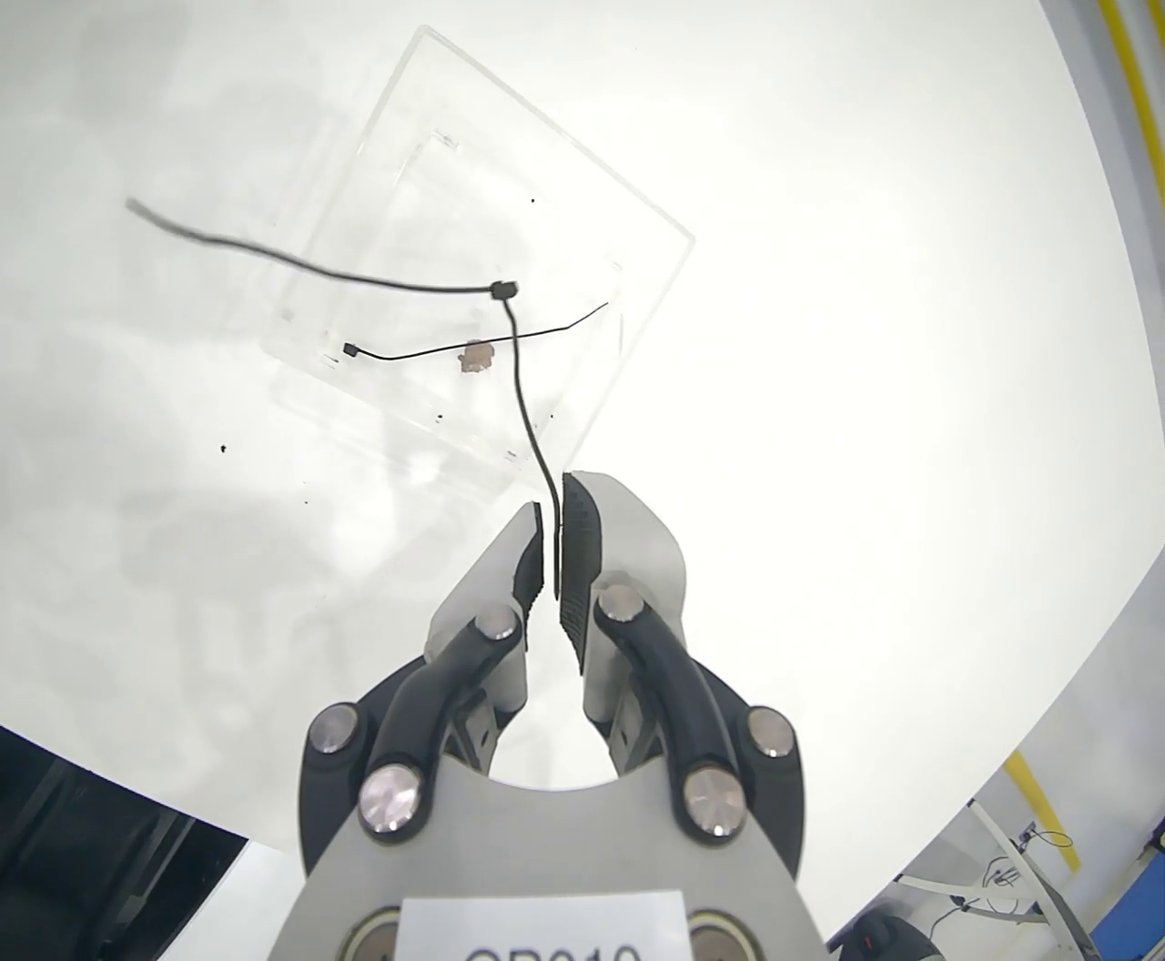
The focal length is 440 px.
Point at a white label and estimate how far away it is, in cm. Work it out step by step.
Pixel: (644, 925)
Endpoints: (400, 925), (686, 925)
Apparent size = 686 − 400 = 286 px
Physical size ≈ 3.1 cm
Depth = focal length × physical size ÷ apparent size = 440 × 3.1 ÷ 286 = 4.8 cm
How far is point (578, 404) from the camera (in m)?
0.190
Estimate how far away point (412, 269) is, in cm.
15.8
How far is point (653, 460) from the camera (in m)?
0.207
